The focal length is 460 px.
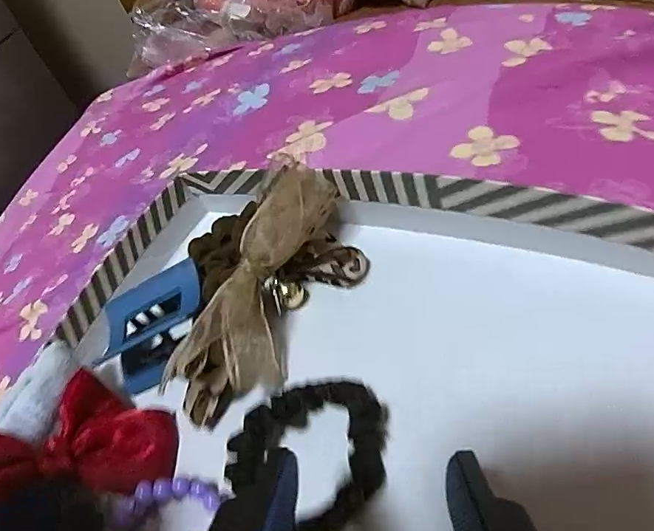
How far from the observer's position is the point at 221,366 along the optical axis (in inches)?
7.25

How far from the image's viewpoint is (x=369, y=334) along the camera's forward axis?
191 millimetres

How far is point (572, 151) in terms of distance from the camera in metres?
0.23

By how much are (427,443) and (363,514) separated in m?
0.03

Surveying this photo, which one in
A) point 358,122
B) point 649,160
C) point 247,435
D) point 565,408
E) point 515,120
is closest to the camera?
point 565,408

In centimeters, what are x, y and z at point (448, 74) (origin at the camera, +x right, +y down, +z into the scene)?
(9.3, -15.8, 33.4)

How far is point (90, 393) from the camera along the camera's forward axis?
0.20 meters

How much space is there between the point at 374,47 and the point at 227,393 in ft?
1.29

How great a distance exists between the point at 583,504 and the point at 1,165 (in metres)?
1.43

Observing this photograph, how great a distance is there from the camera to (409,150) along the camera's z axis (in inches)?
10.72

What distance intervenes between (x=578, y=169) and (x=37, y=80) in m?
1.44

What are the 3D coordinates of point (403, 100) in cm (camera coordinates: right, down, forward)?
(5.1, -11.8, 30.2)

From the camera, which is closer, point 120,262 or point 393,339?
point 393,339

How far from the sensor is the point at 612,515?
4.16 inches

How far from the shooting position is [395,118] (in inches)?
11.56

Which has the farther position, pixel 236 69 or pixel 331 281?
pixel 236 69

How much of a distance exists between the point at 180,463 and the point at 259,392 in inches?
1.96

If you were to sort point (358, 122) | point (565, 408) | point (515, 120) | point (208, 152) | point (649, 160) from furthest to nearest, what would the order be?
1. point (208, 152)
2. point (358, 122)
3. point (515, 120)
4. point (649, 160)
5. point (565, 408)

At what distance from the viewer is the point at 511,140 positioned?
25.3 centimetres

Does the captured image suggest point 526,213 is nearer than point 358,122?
Yes

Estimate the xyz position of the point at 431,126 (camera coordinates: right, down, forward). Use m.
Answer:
(0.065, -0.092, 0.279)

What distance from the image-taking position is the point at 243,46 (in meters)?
0.66

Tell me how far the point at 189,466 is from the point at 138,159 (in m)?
0.39
